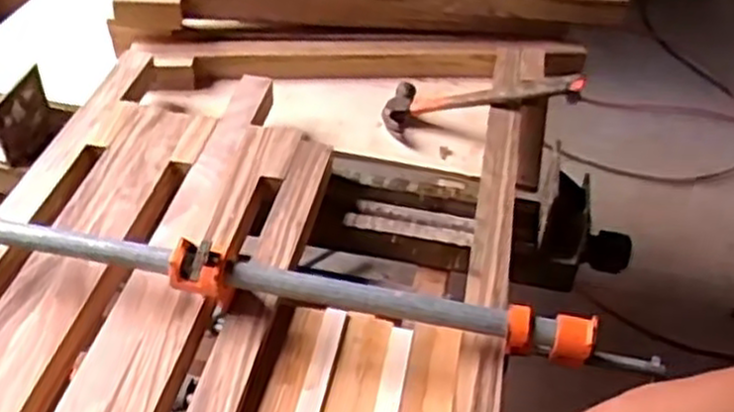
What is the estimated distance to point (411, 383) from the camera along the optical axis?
0.740m

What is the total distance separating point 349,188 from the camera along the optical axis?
3.385ft

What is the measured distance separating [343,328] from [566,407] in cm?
98.8

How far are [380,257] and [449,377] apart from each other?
25.4 cm

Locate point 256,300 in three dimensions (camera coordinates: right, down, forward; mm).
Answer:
(-113, 96, 771)

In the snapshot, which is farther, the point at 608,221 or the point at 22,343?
the point at 608,221

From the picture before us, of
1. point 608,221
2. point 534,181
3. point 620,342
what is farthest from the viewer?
point 608,221

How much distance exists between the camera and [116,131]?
1.048 meters

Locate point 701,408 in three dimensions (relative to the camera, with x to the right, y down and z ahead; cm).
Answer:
(18.5, 11.2, 41.8)

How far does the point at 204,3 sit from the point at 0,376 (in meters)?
0.773

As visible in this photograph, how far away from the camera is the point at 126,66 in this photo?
1.155m

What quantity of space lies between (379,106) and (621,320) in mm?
1142

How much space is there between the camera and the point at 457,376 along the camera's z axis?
0.727 meters

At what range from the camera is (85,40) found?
1827 mm

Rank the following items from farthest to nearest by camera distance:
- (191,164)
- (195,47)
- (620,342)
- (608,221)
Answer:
(608,221) > (620,342) > (195,47) > (191,164)

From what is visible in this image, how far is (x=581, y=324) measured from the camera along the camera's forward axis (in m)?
0.697

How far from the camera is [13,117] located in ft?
3.380

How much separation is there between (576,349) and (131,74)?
787 mm

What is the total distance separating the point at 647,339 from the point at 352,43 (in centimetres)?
122.1

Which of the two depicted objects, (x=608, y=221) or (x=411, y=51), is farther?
(x=608, y=221)

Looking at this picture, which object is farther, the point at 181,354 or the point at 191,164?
the point at 191,164

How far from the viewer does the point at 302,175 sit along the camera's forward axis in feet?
3.192

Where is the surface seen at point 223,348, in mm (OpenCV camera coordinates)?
(-139, 138, 733)
